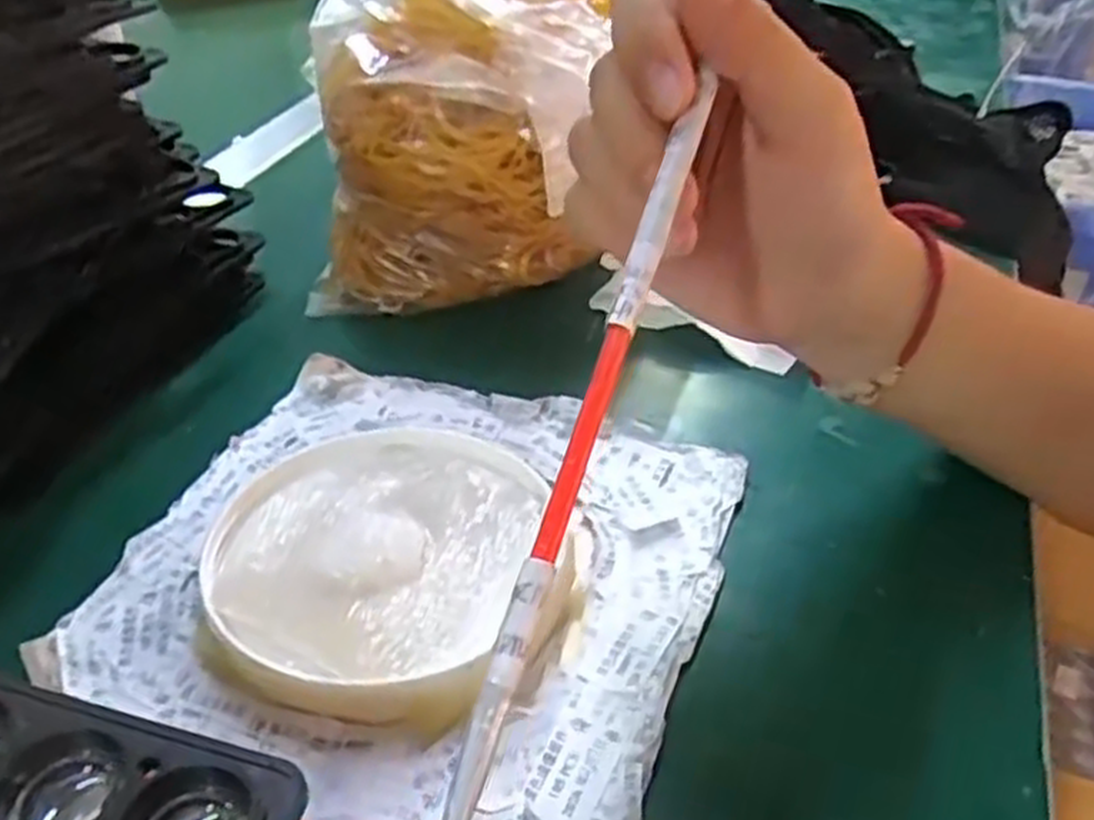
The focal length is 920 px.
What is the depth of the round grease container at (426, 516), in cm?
31.4
